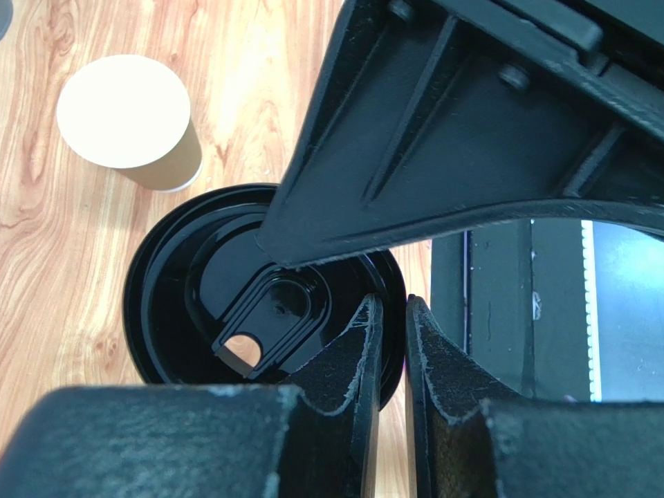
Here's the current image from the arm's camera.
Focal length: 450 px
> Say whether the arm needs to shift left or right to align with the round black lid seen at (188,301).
left
